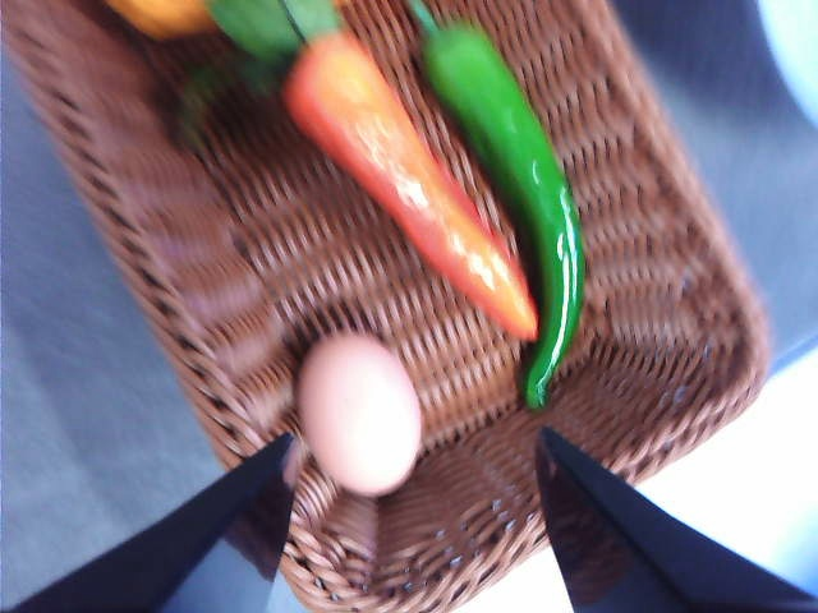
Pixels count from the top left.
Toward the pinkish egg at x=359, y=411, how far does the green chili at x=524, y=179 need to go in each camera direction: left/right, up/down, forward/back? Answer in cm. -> 6.4 cm to the left, 9.0 cm down and 2.8 cm back
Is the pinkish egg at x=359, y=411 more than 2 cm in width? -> yes
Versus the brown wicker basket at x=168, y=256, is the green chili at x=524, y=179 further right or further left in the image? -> right
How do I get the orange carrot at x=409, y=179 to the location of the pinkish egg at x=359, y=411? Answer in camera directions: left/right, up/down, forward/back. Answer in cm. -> 1.8 cm to the left, 8.8 cm down and 1.9 cm back
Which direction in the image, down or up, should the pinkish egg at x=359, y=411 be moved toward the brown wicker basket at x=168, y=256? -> up
